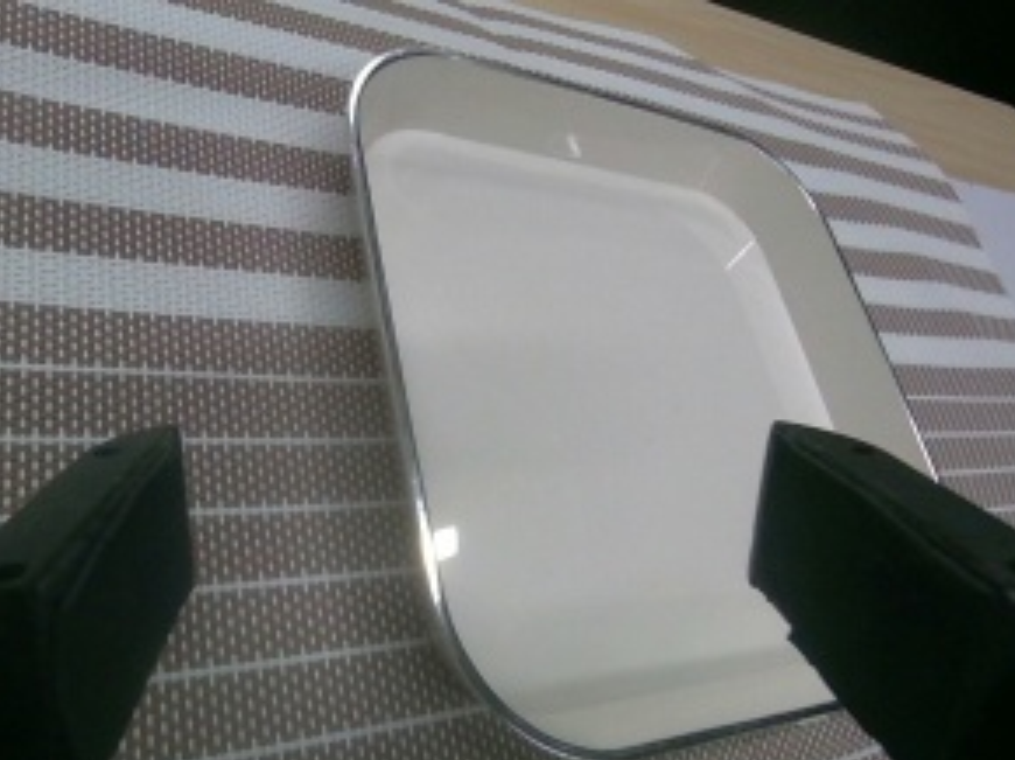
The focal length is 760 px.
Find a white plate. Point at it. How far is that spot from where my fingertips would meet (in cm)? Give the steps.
Where the fingertips would meet: pixel (464, 470), depth: about 11.4 cm
White plate: pixel (628, 320), depth: about 19.1 cm
Forward = object depth - fingertip depth = 19.1 - 11.4 = 7.7 cm
Right of the fingertips: about 4.8 cm
Down from the fingertips: about -3.2 cm
Total distance = sqrt(forward^2 + right^2 + down^2) = sqrt(7.7^2 + 4.8^2 + (-3.2)^2) = 9.6 cm
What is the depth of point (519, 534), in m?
0.148
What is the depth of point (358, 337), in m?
0.152
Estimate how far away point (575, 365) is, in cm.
17.5
